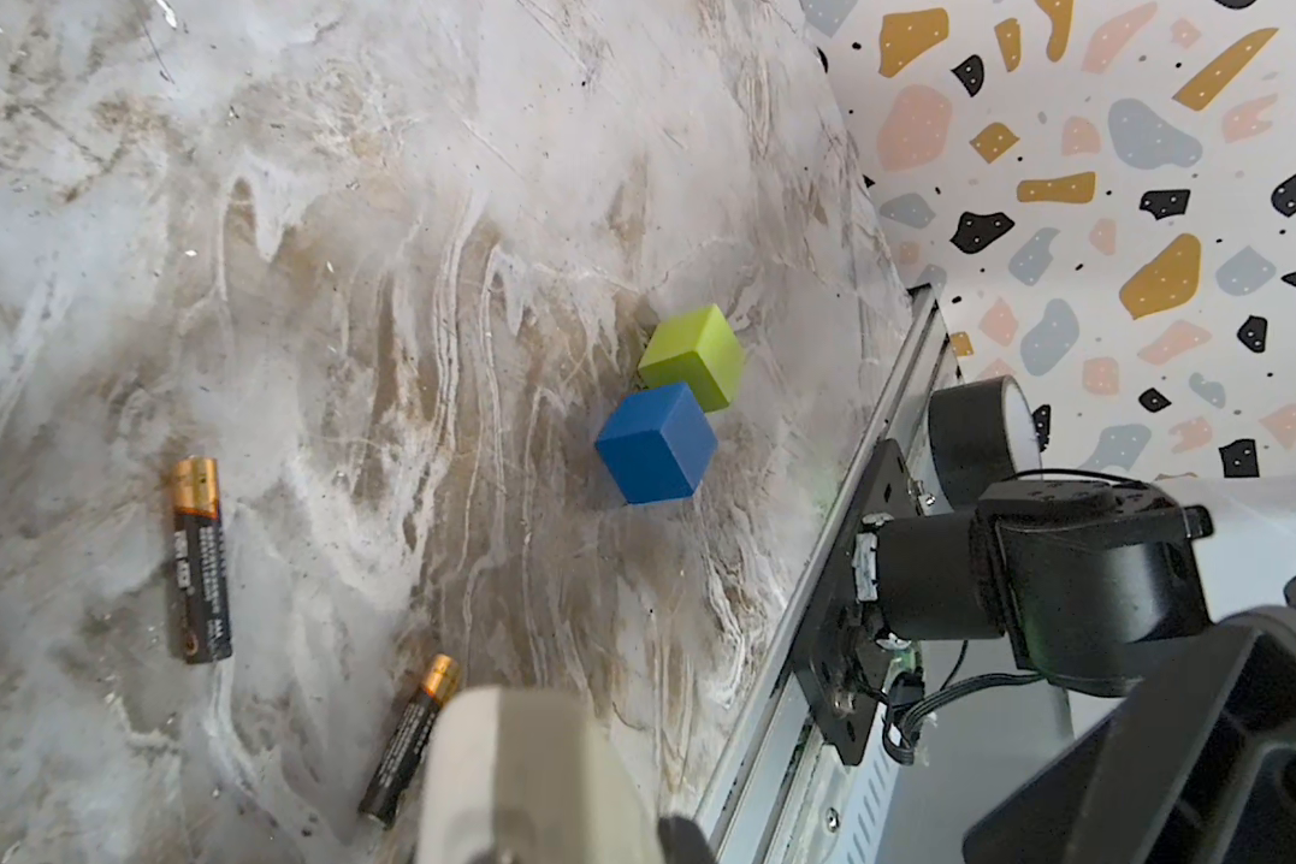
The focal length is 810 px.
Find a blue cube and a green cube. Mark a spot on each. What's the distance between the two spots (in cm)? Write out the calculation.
Blue cube: pixel (655, 443), depth ≈ 29.3 cm
Green cube: pixel (696, 353), depth ≈ 32.0 cm
Gap across the image ≈ 3.8 cm
Depth gap = 32.0 - 29.3 = 2.7 cm
Total distance = √(gap across the image² + depth gap²) = √(3.8² + 2.7²) = 4.7 cm
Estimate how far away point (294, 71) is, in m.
0.236
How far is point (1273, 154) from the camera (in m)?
0.545
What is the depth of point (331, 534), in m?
0.218
